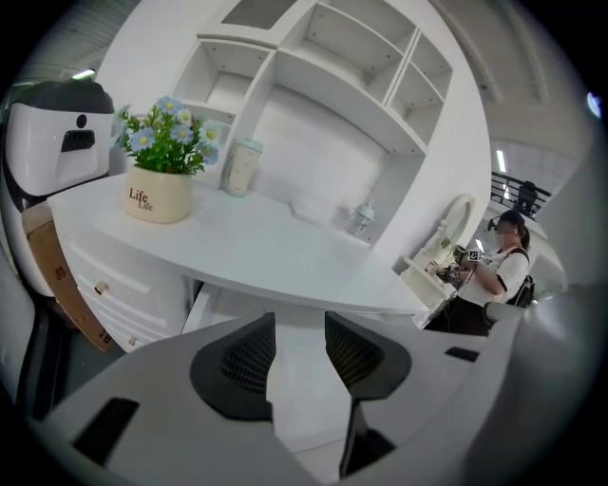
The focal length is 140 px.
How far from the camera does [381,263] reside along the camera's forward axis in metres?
0.528

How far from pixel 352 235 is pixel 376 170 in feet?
1.364

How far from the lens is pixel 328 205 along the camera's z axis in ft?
2.472

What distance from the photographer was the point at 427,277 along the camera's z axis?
32.44 inches

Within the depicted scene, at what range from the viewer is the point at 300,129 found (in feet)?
1.811

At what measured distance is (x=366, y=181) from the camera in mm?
718

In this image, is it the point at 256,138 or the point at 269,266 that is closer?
the point at 269,266

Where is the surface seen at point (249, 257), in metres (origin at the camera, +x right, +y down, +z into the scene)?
(-0.080, 0.022, 0.214)

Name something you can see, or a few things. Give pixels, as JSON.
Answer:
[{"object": "person", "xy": [502, 275]}]

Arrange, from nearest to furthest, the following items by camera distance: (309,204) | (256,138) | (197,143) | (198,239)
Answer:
(197,143)
(198,239)
(256,138)
(309,204)

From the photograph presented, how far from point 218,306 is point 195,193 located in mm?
297

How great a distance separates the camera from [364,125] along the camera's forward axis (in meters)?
0.521

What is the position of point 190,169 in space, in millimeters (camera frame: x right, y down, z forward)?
(-175, -117, 178)

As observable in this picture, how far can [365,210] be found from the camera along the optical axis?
0.606 metres

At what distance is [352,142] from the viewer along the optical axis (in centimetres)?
60.8

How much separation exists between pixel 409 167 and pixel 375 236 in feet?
1.213

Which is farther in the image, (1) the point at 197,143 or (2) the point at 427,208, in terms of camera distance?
(2) the point at 427,208

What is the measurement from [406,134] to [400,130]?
2.8 centimetres
